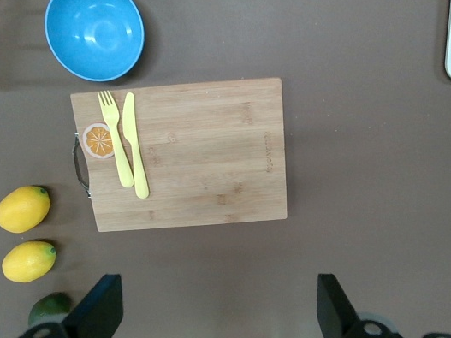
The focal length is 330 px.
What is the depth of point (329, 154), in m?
0.56
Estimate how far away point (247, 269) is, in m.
0.60
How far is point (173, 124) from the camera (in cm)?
52.7
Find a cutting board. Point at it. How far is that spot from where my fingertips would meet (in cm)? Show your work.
Where the fingertips would meet: at (220, 281), depth ≈ 16.4 cm
Cutting board: at (210, 135), depth ≈ 53.2 cm
Forward = object depth − fingertip depth = 53.2 − 16.4 = 36.8 cm
Right of the fingertips ≈ -3.9 cm
Down from the fingertips ≈ -9.5 cm
Distance = √(forward² + right² + down²) = √(36.8² + (-3.9)² + (-9.5)²) = 38.2 cm
